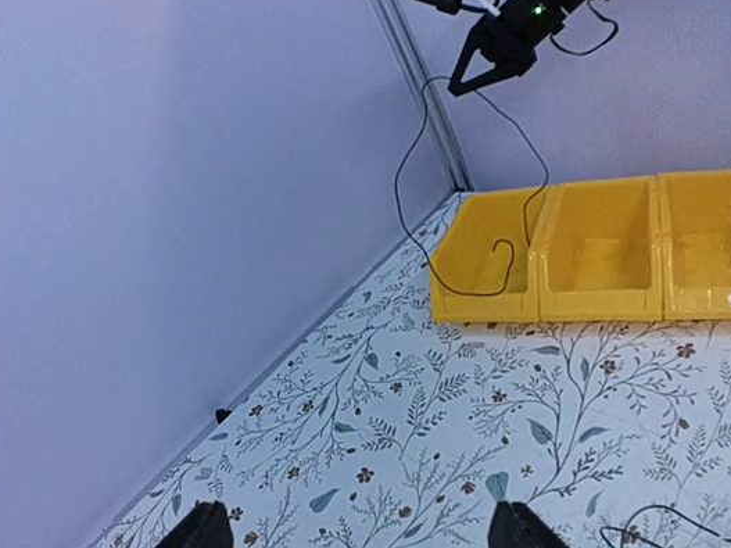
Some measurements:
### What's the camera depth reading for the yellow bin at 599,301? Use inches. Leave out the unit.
15.7

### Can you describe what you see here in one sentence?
A black robotic gripper holds a thin dark cable above a table with a leafy floral covering, where yellow bins stand in a row near pale walls.

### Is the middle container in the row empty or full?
Empty

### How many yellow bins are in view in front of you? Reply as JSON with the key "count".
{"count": 3}

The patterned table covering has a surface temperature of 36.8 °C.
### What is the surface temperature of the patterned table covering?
36.8 °C

